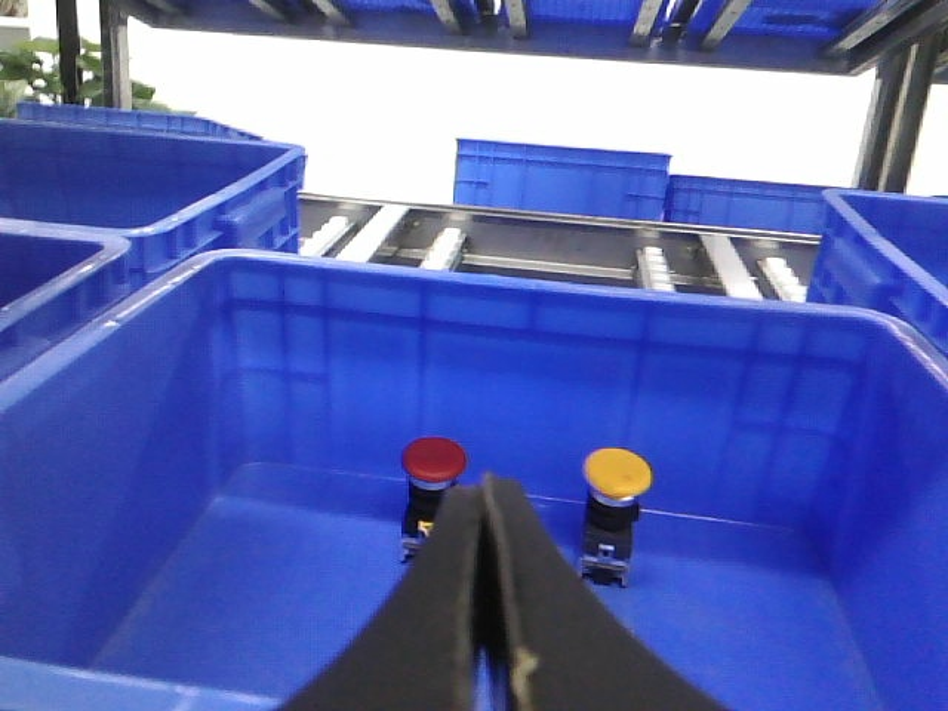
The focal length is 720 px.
[request] Not the length, the width: how wide is the red button at (436, 459), in cm? Round it.
[reply] 4cm
[request] Give me the range from the camera to the blue crate at (548, 178). I need it in cm. Round it.
[reply] 132cm
[request] Work out how far the red button at (436, 459) is from the blue box at (883, 251). I need it in cm. Round it.
[reply] 37cm
[request] Depth to the blue box at (883, 251), please. I need it in cm. Round it.
[reply] 54cm
